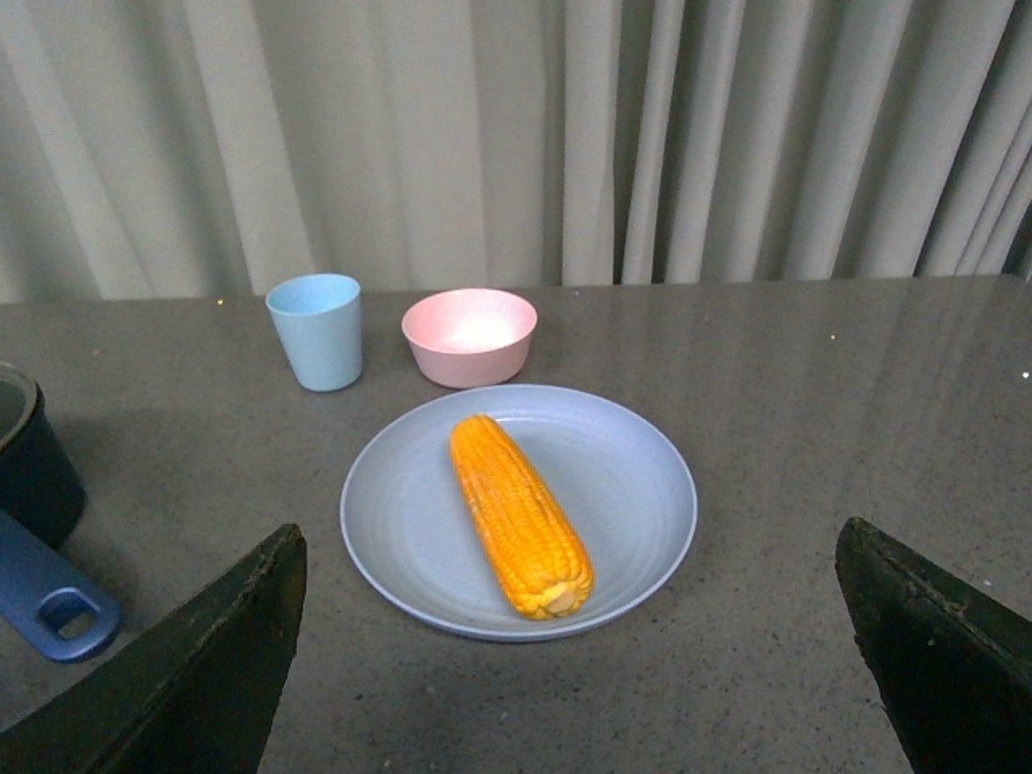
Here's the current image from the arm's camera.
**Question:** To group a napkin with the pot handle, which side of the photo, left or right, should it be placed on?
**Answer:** Left

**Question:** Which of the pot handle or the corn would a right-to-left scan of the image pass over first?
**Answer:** The corn

